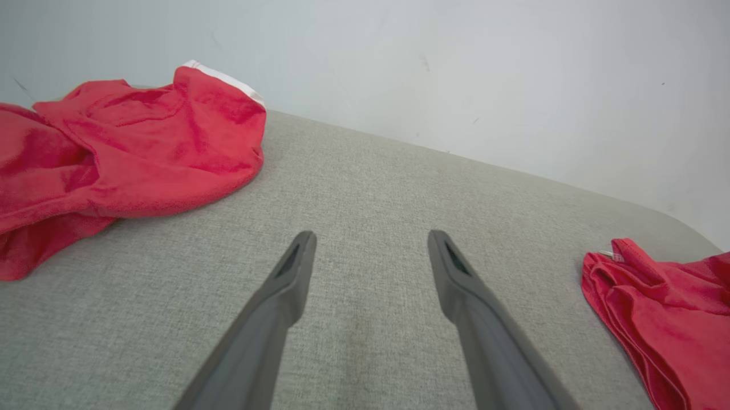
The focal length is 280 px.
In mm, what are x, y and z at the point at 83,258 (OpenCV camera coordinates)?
(-152, 34, 145)

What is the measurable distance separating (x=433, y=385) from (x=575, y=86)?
723mm

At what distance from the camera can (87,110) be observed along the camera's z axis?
180 mm

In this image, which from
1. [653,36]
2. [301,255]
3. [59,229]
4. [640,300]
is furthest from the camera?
[653,36]

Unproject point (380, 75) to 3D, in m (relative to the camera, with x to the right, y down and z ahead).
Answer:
(0.033, -0.256, 0.592)

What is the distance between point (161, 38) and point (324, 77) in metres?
0.329

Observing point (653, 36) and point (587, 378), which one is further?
point (653, 36)

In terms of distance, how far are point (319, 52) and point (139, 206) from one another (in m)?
0.508

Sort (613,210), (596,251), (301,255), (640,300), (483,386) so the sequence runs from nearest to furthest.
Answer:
(483,386), (301,255), (640,300), (596,251), (613,210)

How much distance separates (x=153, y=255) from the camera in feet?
0.512

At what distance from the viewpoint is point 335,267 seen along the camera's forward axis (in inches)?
6.98

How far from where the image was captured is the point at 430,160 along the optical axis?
347 millimetres

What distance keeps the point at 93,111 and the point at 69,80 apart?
640 millimetres

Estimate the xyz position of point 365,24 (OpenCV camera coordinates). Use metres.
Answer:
(0.001, -0.333, 0.537)

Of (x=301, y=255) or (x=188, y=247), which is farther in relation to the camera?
(x=188, y=247)

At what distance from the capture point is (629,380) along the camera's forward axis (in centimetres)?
16.3

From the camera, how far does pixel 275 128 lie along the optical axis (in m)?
0.319

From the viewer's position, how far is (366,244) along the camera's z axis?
0.198 metres

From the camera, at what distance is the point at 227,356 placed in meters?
0.057

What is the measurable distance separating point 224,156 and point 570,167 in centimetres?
83.0

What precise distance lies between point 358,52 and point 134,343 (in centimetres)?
57.7

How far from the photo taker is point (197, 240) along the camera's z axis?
0.170 meters

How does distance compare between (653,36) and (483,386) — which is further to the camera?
(653,36)
